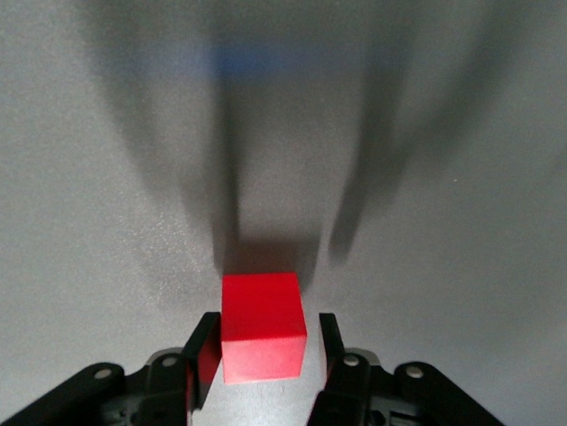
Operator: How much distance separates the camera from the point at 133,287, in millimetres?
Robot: 161 mm.
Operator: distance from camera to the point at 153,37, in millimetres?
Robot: 99 mm.
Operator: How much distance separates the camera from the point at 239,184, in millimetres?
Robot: 133 mm.
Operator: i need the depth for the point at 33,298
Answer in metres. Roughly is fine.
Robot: 0.16 m.
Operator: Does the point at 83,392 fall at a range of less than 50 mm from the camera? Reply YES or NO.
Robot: NO.
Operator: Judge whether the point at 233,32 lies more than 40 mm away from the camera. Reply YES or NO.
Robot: YES.
